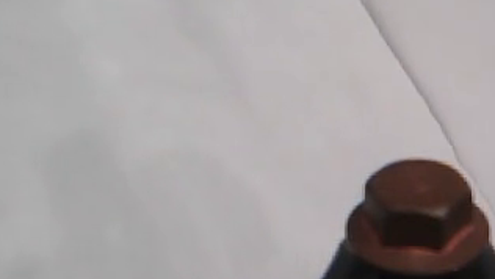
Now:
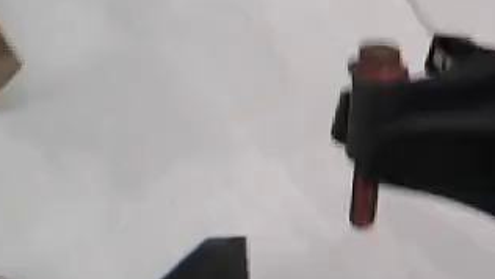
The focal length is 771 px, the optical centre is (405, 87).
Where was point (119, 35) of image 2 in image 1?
[80, 135]
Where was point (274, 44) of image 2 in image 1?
[260, 133]
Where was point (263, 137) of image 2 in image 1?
[243, 242]
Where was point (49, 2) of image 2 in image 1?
out of view
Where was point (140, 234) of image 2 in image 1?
out of view
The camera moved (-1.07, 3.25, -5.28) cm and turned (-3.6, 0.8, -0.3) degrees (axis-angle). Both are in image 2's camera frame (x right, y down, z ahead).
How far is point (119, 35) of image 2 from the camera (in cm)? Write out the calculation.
Same point in image 1: (80, 135)
Lens distortion: small
Without the rotation = (80, 135) rotated by (3.6, -0.8, 0.3) degrees = (68, 85)
Shift in x = 68 − 119 = -51 px
Pixels from centre = 68 − 405 = -337 px
Depth = (focal length × move right − pixels from centre × move ahead) / shift = (771 × (-1.07) − (-337) × (-5.28)) / (-51) = (-824.97 − 1779.36) / (-51) = -2604.33 / (-51) = 51.1 cm
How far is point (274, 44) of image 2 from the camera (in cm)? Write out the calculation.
Same point in image 1: (260, 133)
Lens distortion: small
Without the rotation = (260, 133) rotated by (3.6, -0.8, 0.3) degrees = (249, 84)
Shift in y = 84 − 44 = 40 px
Pixels from centre = 84 − 87 = -3 px
Depth = (focal length × move down − pixels from centre × move ahead) / shift = (771 × 3.25 − (-3) × (-5.28)) / 40 = (2505.75 − 15.84) / 40 = 2489.91 / 40 = 62.2 cm
